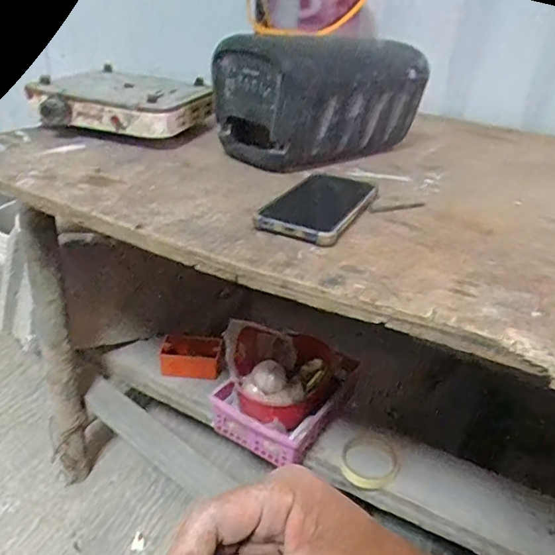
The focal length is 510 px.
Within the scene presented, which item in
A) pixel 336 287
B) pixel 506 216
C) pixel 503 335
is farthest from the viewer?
pixel 506 216

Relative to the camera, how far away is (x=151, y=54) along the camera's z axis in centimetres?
114.4

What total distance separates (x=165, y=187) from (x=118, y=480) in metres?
0.617

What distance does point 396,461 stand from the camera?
0.753 meters

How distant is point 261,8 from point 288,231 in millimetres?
618

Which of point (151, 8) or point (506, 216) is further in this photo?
point (151, 8)

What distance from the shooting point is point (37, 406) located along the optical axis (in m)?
1.049

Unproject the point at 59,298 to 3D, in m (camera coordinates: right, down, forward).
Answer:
(-0.322, 0.031, 0.749)

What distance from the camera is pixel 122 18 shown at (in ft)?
3.687

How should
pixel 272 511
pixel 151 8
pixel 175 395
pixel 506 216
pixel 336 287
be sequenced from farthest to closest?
pixel 151 8, pixel 175 395, pixel 506 216, pixel 336 287, pixel 272 511

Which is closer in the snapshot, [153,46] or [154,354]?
[154,354]

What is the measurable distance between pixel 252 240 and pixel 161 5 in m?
0.842

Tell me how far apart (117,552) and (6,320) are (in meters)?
0.418

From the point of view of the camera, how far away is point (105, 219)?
459 mm

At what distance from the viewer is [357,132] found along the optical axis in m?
0.647

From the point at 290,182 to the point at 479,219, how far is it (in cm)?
21.0

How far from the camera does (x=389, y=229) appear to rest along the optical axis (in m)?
0.491

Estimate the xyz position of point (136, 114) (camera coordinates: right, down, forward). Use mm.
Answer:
(-171, -197, 616)

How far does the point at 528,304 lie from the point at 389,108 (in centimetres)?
34.7

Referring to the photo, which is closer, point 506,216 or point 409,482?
point 506,216

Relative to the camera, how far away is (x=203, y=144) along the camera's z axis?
26.23 inches

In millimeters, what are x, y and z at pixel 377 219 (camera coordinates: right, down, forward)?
(101, -59, 515)

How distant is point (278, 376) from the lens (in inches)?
29.40
